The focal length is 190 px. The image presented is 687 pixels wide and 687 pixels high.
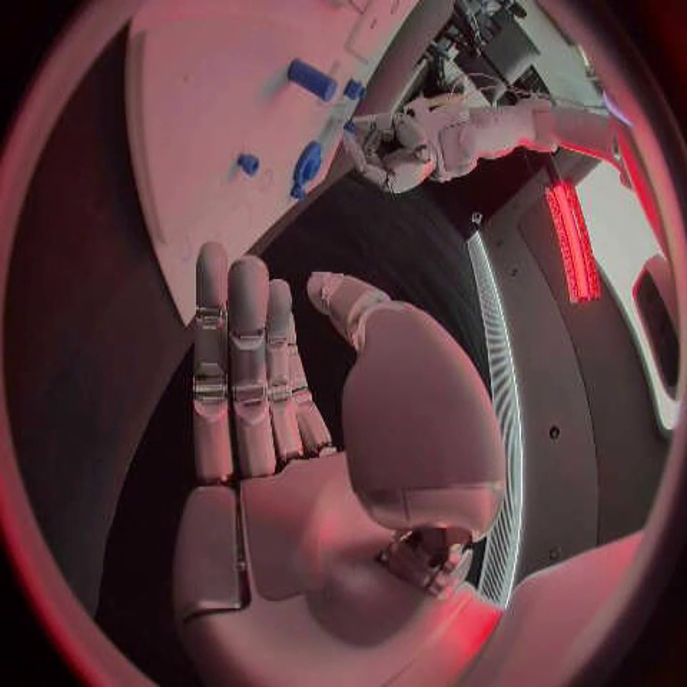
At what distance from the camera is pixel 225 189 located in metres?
0.134

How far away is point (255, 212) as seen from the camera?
0.702 ft

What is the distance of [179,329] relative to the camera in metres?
0.191

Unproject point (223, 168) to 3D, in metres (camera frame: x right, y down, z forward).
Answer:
(-0.092, -0.113, 0.115)

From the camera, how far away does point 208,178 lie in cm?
10.6

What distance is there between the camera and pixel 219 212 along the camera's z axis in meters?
0.147

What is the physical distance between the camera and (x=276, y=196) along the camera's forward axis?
0.245m

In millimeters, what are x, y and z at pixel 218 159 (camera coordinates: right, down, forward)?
(-91, -111, 104)

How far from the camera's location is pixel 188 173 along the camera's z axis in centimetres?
8.6

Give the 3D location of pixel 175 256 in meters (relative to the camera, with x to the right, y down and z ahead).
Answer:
(-0.135, -0.057, 0.120)

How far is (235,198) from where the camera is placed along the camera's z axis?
15.7 cm

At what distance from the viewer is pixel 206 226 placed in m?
0.141
